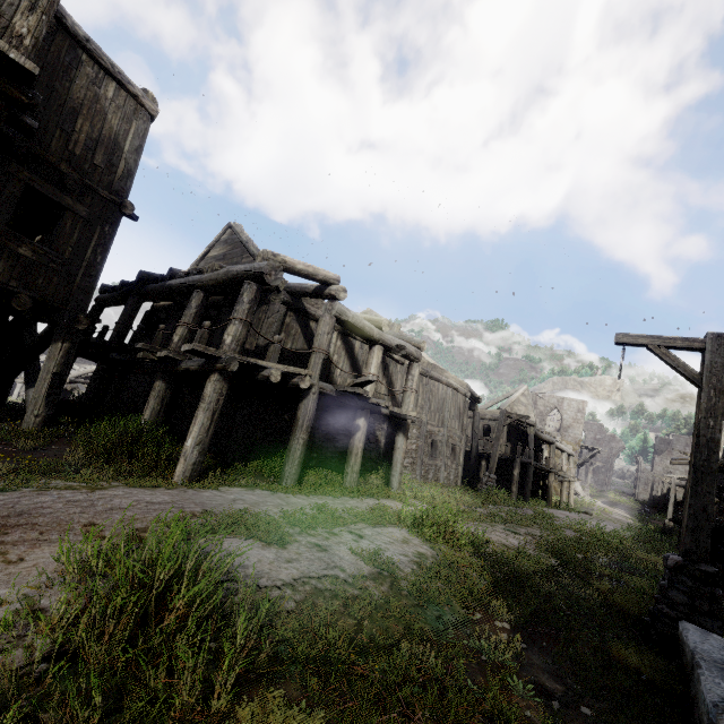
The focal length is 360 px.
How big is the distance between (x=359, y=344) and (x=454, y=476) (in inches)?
430

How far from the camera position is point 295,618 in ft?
10.1

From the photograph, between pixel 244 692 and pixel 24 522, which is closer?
pixel 244 692

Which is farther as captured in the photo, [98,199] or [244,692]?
[98,199]

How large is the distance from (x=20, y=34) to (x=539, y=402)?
48.3 metres

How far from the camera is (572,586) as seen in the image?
22.6 feet

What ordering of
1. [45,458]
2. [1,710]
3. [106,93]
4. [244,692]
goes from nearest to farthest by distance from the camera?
[1,710] < [244,692] < [45,458] < [106,93]

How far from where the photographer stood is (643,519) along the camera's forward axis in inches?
1480

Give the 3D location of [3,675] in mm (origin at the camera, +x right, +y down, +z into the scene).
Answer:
(-2028, 1778, 2051)

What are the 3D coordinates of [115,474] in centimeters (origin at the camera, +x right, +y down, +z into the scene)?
(-416, 190, 612)

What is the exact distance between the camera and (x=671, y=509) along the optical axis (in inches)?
1209

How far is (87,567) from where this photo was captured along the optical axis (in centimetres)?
299

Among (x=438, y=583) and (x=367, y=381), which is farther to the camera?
(x=367, y=381)

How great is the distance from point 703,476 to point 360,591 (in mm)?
5447

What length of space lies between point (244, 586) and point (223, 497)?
2732 mm

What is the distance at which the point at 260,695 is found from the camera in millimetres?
2340

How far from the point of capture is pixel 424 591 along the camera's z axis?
4438 mm

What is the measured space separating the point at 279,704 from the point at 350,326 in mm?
8574

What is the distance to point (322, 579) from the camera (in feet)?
12.5

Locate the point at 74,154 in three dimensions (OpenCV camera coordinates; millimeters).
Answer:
(-6145, -4431, 7727)

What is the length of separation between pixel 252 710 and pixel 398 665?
135 centimetres

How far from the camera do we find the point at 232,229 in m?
14.7

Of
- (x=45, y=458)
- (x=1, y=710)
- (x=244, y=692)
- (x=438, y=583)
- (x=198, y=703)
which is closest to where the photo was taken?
(x=1, y=710)
